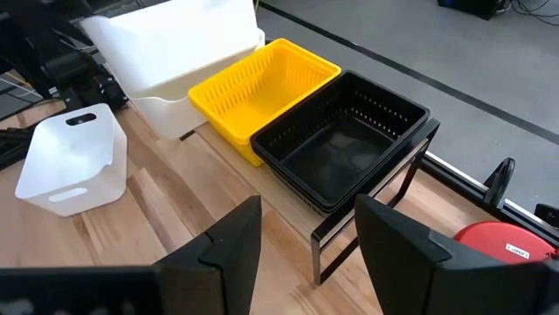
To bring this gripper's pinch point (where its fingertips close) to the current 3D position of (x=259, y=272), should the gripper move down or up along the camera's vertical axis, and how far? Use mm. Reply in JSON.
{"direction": "down", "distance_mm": 149}

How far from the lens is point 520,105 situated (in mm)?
1710

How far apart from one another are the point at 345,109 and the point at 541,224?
32.6 centimetres

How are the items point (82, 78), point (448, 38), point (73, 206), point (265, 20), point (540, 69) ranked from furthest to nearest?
point (265, 20)
point (448, 38)
point (540, 69)
point (82, 78)
point (73, 206)

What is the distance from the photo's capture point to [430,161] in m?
0.481

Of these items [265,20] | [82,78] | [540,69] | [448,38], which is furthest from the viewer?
[265,20]

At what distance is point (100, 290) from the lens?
1.36 inches

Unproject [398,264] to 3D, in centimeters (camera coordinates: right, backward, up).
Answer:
(2.9, -7.3, -2.7)

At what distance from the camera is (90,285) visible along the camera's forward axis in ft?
0.113

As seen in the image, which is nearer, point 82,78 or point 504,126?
point 82,78

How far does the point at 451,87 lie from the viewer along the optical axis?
185.7 cm

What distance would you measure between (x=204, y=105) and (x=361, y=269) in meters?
0.313

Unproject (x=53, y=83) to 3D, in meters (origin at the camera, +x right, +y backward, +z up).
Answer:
(-0.471, -0.565, 0.154)

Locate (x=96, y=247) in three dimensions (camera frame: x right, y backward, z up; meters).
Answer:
(-0.316, -0.466, -0.146)

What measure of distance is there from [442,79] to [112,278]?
2240mm

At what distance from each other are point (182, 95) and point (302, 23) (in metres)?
2.429

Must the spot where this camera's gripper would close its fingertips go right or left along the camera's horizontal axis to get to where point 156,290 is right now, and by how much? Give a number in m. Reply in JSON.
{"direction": "left", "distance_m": 0.027}

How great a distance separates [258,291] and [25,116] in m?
0.740

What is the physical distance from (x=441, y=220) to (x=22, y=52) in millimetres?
1125

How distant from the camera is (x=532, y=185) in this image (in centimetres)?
137.9

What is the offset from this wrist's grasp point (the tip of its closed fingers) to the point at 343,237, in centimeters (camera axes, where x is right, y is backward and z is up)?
(7.9, -33.0, -10.2)

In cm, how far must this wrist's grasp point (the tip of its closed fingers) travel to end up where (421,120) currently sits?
21.7

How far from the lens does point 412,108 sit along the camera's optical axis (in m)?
0.295

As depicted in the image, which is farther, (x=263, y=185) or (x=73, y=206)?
(x=73, y=206)

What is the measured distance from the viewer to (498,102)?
1741 millimetres

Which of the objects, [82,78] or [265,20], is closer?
[82,78]

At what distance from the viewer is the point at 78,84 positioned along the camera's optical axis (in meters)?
0.606
